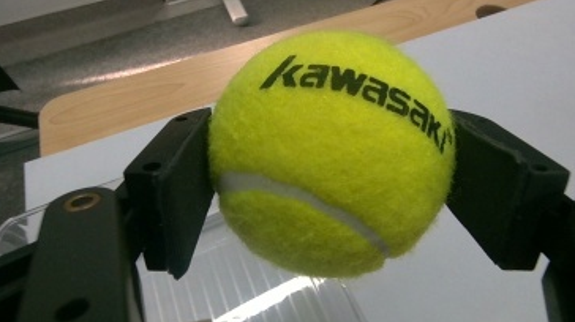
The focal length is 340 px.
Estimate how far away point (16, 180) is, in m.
1.049
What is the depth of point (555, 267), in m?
0.074
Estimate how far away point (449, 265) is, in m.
0.243
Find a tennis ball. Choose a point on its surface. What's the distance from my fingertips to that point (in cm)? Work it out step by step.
Where the fingertips would meet: at (320, 147), depth ≈ 10.8 cm
Tennis ball: at (330, 127), depth ≈ 7.7 cm
Forward = object depth − fingertip depth = 7.7 − 10.8 = -3.1 cm
Right of the fingertips ≈ 0.1 cm
Down from the fingertips ≈ -0.3 cm
Total distance = √(forward² + right² + down²) = √((-3.1)² + 0.1² + (-0.3)²) = 3.1 cm
